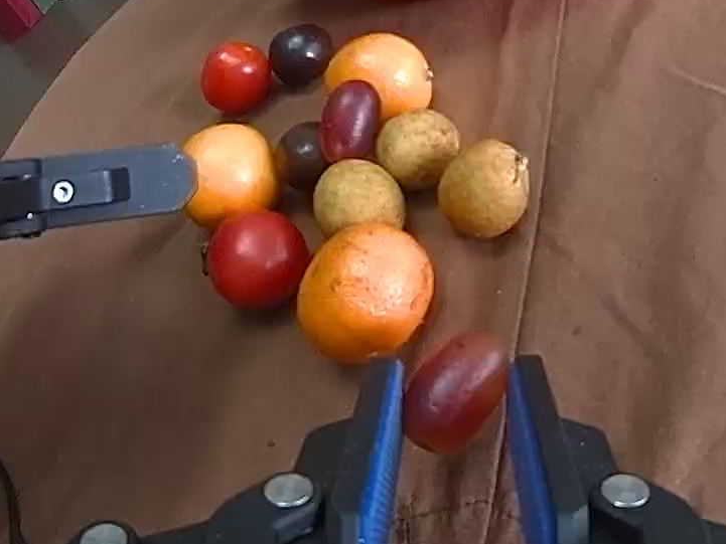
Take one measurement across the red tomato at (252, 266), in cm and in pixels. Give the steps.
Real size ≈ 3.1 cm
Opposite edges: (236, 306), (275, 212)
Apparent size = √((275 - 236)² + (306 - 212)²) = 102 px
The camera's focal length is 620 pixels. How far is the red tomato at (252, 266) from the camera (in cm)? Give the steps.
Distance = focal length · real size / apparent size = 620 · 3.1 / 102 = 18.8 cm
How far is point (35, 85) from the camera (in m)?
1.886
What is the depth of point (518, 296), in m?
0.165
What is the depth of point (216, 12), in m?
0.352
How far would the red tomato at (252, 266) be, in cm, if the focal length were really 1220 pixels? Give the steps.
Distance = focal length · real size / apparent size = 1220 · 3.1 / 102 = 37.1 cm
